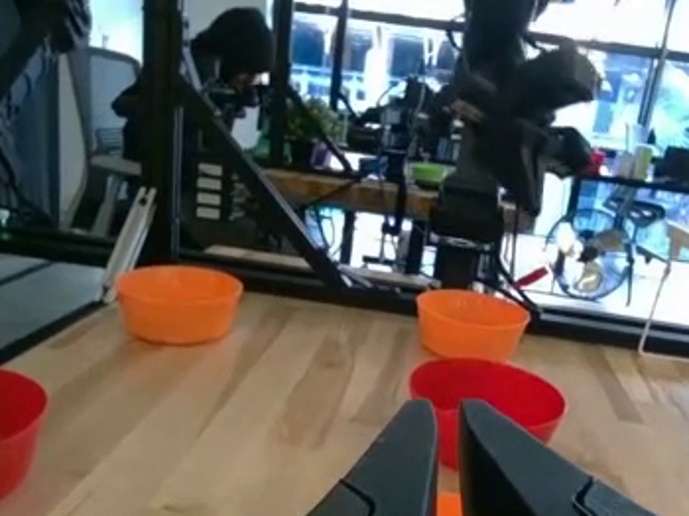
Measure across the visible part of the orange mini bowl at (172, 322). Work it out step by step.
Real size ≈ 10.5 cm
Opposite edges: (121, 305), (237, 305)
Size in the image = 237 - 121 = 116 px
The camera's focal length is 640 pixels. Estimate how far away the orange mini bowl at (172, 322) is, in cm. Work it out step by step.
Distance from the camera = focal length · real size / size in the image = 640 · 10.5 / 116 = 57.9 cm
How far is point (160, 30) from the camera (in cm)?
68.7
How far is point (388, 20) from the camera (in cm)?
339.0
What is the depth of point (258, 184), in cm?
73.1
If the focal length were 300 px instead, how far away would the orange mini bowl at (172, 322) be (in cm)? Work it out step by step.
Distance from the camera = focal length · real size / size in the image = 300 · 10.5 / 116 = 27.2 cm
